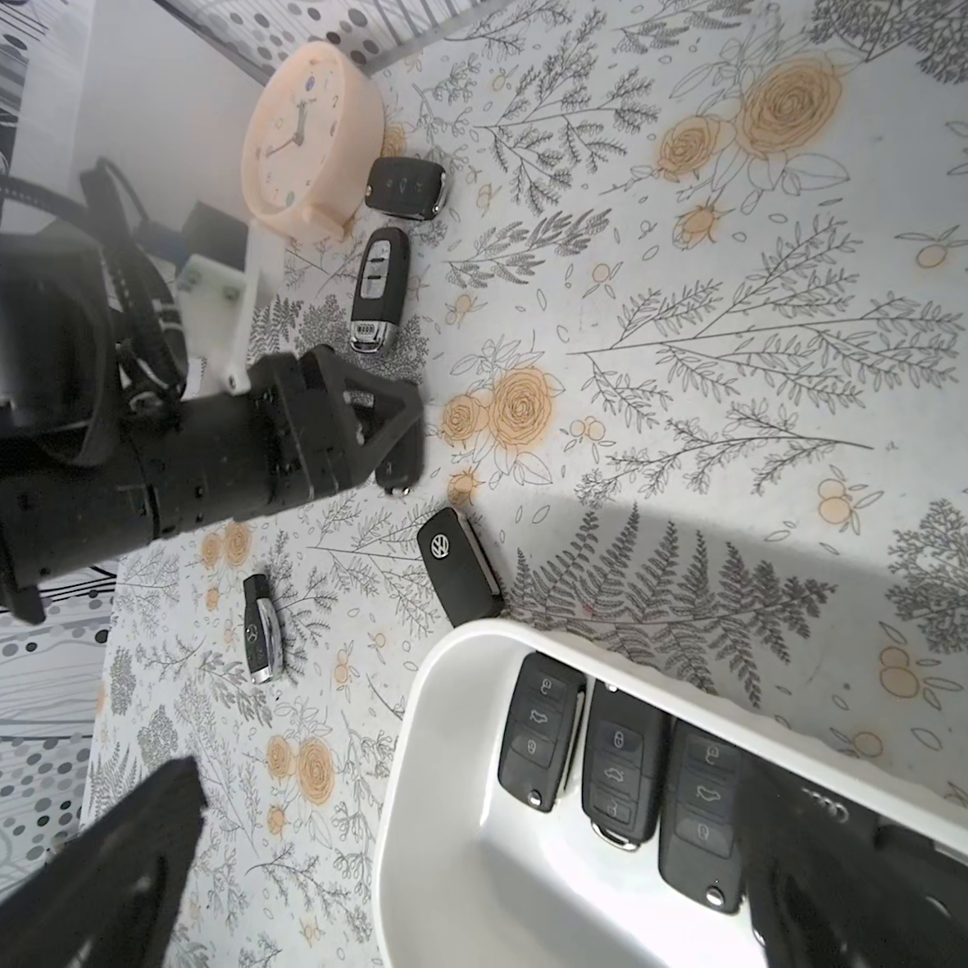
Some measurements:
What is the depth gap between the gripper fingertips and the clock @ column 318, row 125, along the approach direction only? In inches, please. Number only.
15.9
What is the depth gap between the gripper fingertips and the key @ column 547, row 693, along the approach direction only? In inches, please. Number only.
5.0
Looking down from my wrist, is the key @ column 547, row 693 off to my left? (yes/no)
no
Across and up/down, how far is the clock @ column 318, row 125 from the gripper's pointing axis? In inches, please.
4.4 to the left, then 4.8 up
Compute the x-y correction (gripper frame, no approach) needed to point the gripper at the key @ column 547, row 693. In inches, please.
1.5 to the right, then 4.4 down
